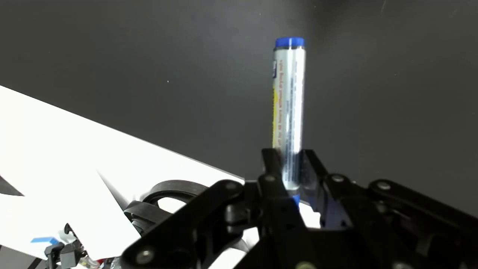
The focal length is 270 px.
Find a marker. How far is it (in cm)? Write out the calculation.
Location: (289, 49)
Opposite edges: (273, 117), (302, 118)
Size in the image = √((302 - 273)² + (118 - 117)²) = 29 px
Real size ≈ 1.7 cm
Distance from the camera = focal length · real size / size in the image = 270 · 1.7 / 29 = 15.8 cm
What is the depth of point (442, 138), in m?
0.348
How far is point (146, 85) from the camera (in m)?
0.380
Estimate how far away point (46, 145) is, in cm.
51.7
